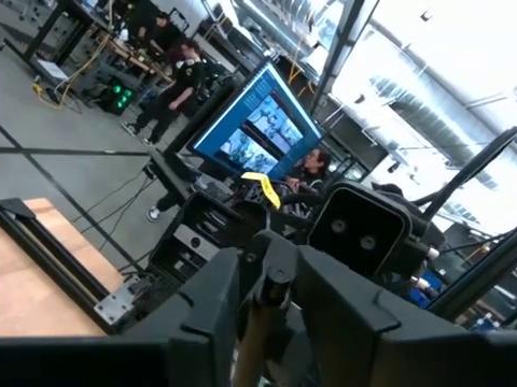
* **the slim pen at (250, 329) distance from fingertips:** 24 mm
